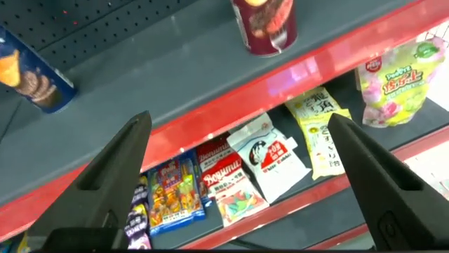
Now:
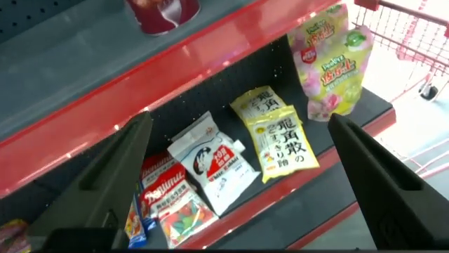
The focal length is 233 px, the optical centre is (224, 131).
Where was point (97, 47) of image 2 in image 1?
[208, 60]
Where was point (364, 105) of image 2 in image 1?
[425, 116]
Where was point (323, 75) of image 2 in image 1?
[385, 84]
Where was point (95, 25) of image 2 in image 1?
[197, 37]
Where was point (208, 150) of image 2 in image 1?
[263, 143]
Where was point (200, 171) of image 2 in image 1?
[256, 162]
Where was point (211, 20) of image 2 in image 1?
[309, 48]
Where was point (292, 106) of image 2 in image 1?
[346, 110]
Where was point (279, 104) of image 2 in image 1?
[334, 106]
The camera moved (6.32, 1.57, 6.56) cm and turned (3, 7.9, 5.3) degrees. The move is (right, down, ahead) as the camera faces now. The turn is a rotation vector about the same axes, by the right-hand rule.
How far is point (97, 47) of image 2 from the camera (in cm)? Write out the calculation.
In image 1: (208, 60)
Lens distortion: small
With the camera's turn undone = (208, 60) rotated by (-3, -7.9, -5.3) degrees = (170, 75)
Shift in x = 170 - 97 = 73 px
Pixels from centre = 170 - 224 = -54 px
Depth = (focal length * move right - pixels from centre * move ahead) / shift = (233 * 6.32 - (-54) * 6.56) / 73 = (1472.56 - (-354.24)) / 73 = 1826.8 / 73 = 25.0 cm
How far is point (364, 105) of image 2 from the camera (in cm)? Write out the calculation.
In image 1: (425, 116)
Lens distortion: small
With the camera's turn undone = (425, 116) rotated by (-3, -7.9, -5.3) degrees = (373, 114)
Shift in x = 373 - 364 = 9 px, too small to triangulate
Depth ~ 59.6 cm
